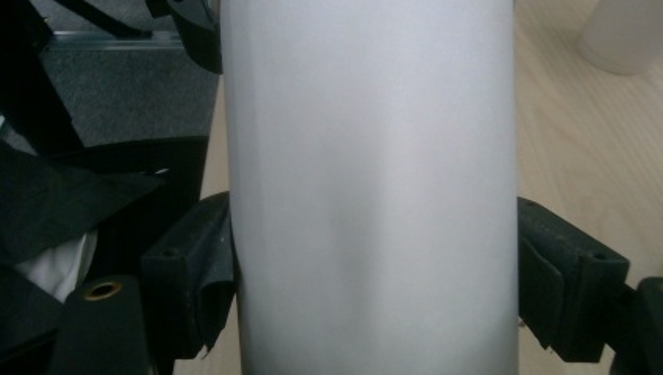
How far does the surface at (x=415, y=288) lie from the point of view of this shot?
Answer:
0.064 metres
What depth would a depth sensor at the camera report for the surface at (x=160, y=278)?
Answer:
0.063 metres
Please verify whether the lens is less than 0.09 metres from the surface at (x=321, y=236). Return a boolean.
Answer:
true
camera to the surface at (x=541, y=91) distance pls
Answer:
0.269 metres
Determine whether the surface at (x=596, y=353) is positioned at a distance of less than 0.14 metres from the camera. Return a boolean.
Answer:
true
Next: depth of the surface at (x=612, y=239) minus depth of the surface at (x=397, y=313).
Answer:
0.141 metres
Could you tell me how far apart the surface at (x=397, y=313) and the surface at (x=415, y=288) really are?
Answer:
0.006 metres
